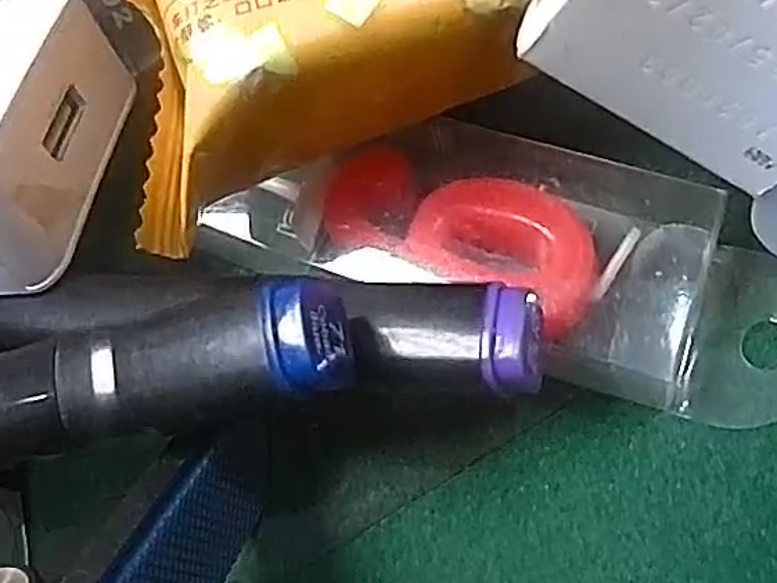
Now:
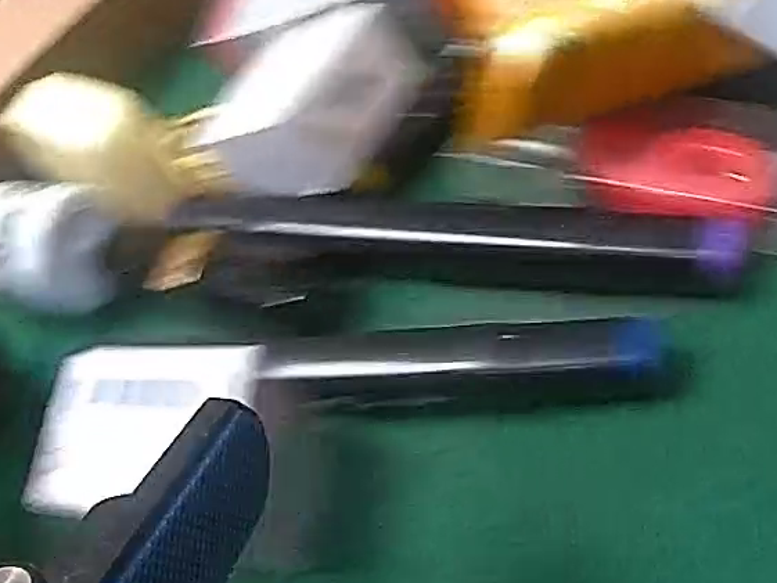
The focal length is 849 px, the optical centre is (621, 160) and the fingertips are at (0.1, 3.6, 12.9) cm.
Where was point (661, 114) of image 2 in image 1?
[437, 154]
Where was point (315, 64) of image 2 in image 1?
out of view
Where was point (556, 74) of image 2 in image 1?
[267, 119]
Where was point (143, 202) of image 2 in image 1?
out of view
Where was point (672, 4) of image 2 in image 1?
[449, 9]
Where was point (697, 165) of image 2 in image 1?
[485, 238]
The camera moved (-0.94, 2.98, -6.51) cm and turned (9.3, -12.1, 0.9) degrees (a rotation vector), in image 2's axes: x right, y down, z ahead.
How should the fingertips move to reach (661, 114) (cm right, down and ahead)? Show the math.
Match in image 1: (437, 154)
Lens distortion: small
Corrected for the turn = (437, 154) rotated by (-9.3, 12.1, -0.9) degrees = (619, 293)
Disparity in y = 293 - 114 = 179 px
Pixels from centre = 293 - 160 = 133 px
Depth = (focal length · move down - pixels from centre · move ahead) / disparity = (849 · 2.98 - 133 · (-6.51)) / 179 = (2530.02 - (-865.83)) / 179 = 3395.85 / 179 = 19.0 cm
Right of the camera = (x - centre x) · depth / focal length = (661 - 621) · 19.0 / 849 = 0.9 cm
Down from the camera = (y - centre y) · depth / focal length = (114 - 160) · 19.0 / 849 = -1.0 cm
From the fingertips = (right, down, depth) - fingertips = (0.9, -1.0, 19.0) - (0.1, 3.6, 12.9) = (0.8, -4.6, 6.1) cm
If I closed now, would that point be between the fingertips? no
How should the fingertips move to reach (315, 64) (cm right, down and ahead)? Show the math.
Match in image 1: out of view, so can't triangulate
Depth ≈ 19.3 cm
Right of the camera ≈ -7.3 cm
Down from the camera ≈ -2.3 cm
From the fingertips = (right, down, depth) - fingertips = (-7.3, -2.3, 19.3) - (0.1, 3.6, 12.9) = (-7.4, -5.9, 6.4) cm
If I closed now, would that point be between the fingertips? no
